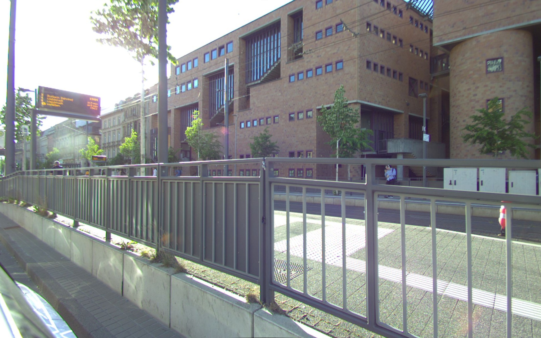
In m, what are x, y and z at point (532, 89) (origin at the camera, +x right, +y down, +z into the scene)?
(21.61, -6.17, 22.85)

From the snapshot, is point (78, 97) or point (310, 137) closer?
point (78, 97)

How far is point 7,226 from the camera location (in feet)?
24.4

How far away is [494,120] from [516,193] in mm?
10601

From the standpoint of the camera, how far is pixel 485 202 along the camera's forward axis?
1106 cm

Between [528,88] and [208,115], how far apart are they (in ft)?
125

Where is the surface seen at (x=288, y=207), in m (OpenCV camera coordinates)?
(0.92, 1.61, 11.79)

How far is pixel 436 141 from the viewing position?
3744 centimetres

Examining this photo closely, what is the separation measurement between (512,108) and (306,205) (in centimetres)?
2157

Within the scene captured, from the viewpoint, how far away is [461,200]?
1156cm

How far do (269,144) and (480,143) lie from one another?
1907 centimetres

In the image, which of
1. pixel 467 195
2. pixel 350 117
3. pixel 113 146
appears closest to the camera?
pixel 467 195

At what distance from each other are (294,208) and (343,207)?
202cm

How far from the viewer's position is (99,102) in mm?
9171

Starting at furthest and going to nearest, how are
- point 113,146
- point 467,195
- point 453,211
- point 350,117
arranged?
1. point 113,146
2. point 350,117
3. point 467,195
4. point 453,211

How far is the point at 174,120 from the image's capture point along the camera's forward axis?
4996cm

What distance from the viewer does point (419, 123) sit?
36975 mm

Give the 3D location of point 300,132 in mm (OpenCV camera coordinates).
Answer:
(3829, -3916, 31793)

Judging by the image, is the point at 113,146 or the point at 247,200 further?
the point at 113,146

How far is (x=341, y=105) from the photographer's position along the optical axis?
14086 mm

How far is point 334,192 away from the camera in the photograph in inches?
599

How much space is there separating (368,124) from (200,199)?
24.3 metres

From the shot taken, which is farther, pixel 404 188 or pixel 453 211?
pixel 404 188
